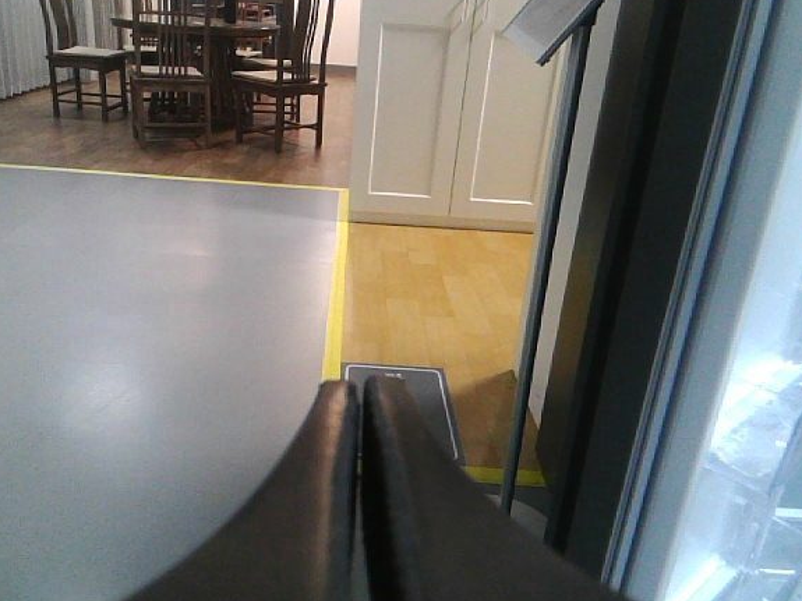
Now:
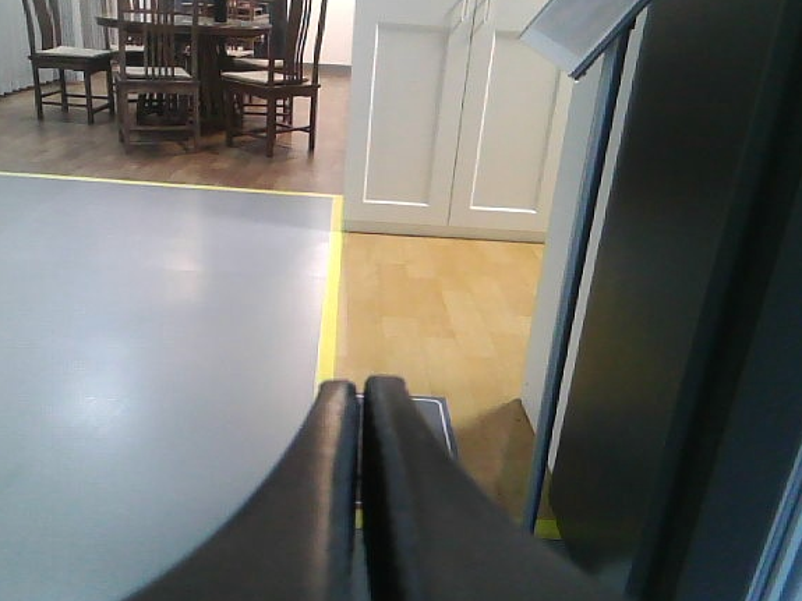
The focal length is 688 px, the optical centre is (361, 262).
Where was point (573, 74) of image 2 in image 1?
[539, 61]
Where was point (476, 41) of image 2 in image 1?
[475, 40]
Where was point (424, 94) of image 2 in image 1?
[426, 91]
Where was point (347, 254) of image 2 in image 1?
[353, 242]
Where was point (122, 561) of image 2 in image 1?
[152, 499]
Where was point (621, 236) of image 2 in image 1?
[595, 209]
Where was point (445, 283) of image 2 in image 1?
[445, 269]
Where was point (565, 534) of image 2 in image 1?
[548, 482]
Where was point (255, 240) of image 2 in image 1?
[266, 229]
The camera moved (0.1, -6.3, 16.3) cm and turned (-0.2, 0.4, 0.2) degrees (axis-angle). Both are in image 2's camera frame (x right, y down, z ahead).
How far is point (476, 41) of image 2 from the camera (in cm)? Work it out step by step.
Same point in image 1: (475, 40)
Lens distortion: small
Corrected for the turn = (475, 40) rotated by (0.2, -0.4, -0.2) degrees = (469, 37)
Parallax in x = 469 - 476 = -7 px, too small to triangulate
Depth ≈ 288.0 cm
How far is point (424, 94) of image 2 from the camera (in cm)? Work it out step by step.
Same point in image 1: (426, 91)
Lens distortion: small
Corrected for the turn = (426, 91) rotated by (0.2, -0.4, -0.2) degrees = (421, 88)
Parallax in y = 88 - 94 = -6 px, too small to triangulate
Depth ≈ 297.8 cm
